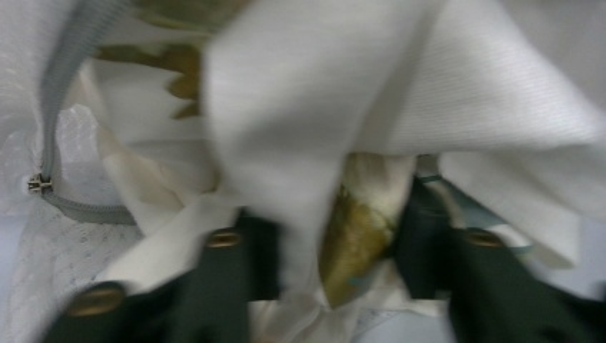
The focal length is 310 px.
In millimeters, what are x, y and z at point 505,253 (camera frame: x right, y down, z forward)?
(41, 17, 63)

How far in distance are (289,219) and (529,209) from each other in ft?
0.228

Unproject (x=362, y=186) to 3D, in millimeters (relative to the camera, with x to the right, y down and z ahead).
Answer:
(15, 4, 81)

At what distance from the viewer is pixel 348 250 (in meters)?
0.082

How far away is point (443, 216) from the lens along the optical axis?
0.074 m

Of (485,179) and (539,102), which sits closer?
(539,102)

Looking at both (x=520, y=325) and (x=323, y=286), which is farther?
(x=323, y=286)

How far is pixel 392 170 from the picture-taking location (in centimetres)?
8.1

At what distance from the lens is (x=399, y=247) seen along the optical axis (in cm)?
8.2

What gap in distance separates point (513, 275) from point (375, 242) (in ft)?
0.103

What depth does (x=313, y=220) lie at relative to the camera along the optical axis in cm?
7.8

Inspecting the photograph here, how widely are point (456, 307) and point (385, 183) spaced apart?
32 millimetres

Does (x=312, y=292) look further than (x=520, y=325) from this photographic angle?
Yes

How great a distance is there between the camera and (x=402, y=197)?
80 mm

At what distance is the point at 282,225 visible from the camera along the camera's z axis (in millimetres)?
78

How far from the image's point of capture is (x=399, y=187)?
8.1 cm

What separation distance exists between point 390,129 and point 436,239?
0.028m
